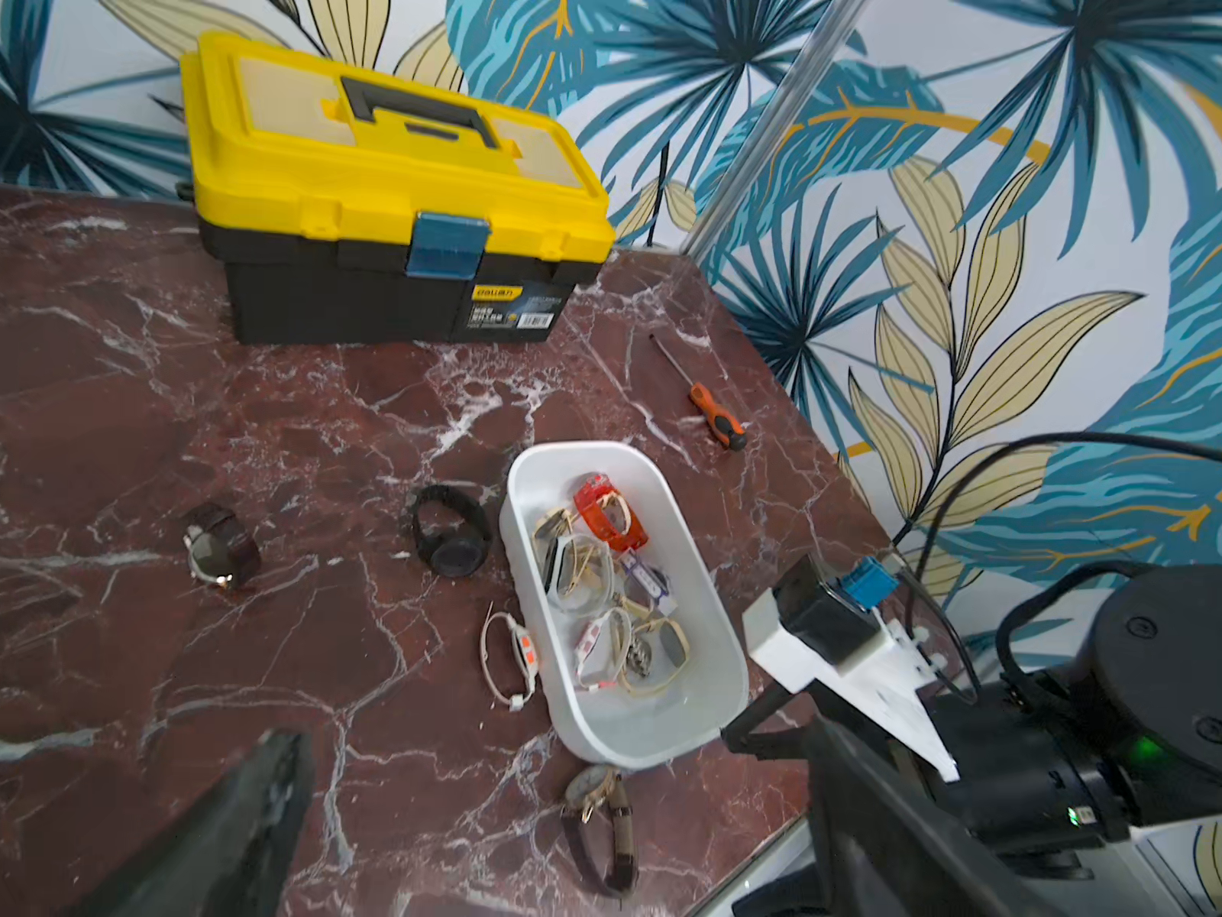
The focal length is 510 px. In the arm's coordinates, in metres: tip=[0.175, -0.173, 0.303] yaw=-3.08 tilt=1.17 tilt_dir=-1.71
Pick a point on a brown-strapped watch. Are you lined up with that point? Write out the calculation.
Brown-strapped watch: pixel (594, 788)
Where the gripper would land if lowered vertically: (352, 838)
Offset right in the picture ≈ 0.159 m
Offset up in the picture ≈ 0.030 m
Picture right, in the arm's axes = (cos(yaw), sin(yaw)) = (cos(-3.08), sin(-3.08)) = (-0.998, -0.062)
Picture up, in the arm's axes = (-sin(yaw), cos(yaw)) = (0.062, -0.998)
Move = offset right * picture right + offset up * picture up = 0.159 * (-0.998, -0.062) + 0.030 * (0.062, -0.998) = (-0.157, -0.040) m
Goal = tip + move = (0.175, -0.173) + (-0.157, -0.040) = (0.018, -0.213) m
Length of the move = sqrt((-0.157)^2 + (-0.040)^2) = 0.162 m
Lined up (within 0.02 m)? 0.162 >= 0.02, so no
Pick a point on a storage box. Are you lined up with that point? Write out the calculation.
Storage box: pixel (401, 208)
Where the gripper would land if lowered vertically: (352, 838)
Offset right in the picture ≈ -0.067 m (measured in the arm's xy plane; from this camera angle, the point appears right of the landing spot)
Offset up in the picture ≈ 0.374 m
Picture right, in the arm's axes = (cos(yaw), sin(yaw)) = (cos(-3.08), sin(-3.08)) = (-0.998, -0.062)
Picture up, in the arm's axes = (-sin(yaw), cos(yaw)) = (0.062, -0.998)
Move = offset right * picture right + offset up * picture up = -0.067 * (-0.998, -0.062) + 0.374 * (0.062, -0.998) = (0.090, -0.369) m
Goal = tip + move = (0.175, -0.173) + (0.090, -0.369) = (0.265, -0.542) m
Length of the move = sqrt(0.090^2 + (-0.369)^2) = 0.380 m
Lined up (within 0.02 m)? 0.380 >= 0.02, so no
